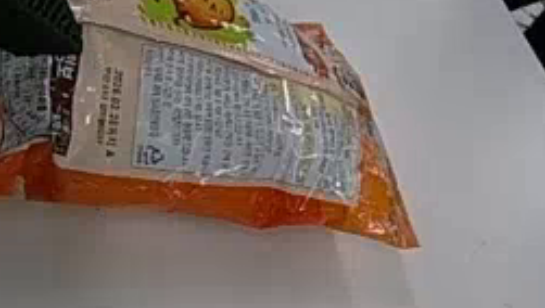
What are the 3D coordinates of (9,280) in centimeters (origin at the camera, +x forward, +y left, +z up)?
(18.6, 10.8, -5.2)

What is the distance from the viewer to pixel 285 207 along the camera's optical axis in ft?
0.715

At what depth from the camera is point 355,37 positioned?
394mm

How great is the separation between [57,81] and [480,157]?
32.0cm

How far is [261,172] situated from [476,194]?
0.212 m

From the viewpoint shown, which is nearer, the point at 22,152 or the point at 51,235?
the point at 22,152

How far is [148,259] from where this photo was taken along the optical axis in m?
0.217

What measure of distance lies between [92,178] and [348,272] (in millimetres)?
151

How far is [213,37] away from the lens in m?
0.221

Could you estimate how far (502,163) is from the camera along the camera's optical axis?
388 millimetres

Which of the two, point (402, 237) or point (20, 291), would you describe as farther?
point (402, 237)

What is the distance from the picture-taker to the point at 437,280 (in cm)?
28.8

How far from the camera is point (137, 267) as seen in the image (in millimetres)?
212

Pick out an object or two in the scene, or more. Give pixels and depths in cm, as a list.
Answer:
- orange bag (226,126): 20.3 cm

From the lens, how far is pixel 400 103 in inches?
14.67

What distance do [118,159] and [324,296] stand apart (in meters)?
0.132

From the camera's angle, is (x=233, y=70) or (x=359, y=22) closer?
(x=233, y=70)

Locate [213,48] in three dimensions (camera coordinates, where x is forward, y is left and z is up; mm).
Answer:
(216, 27, 47)
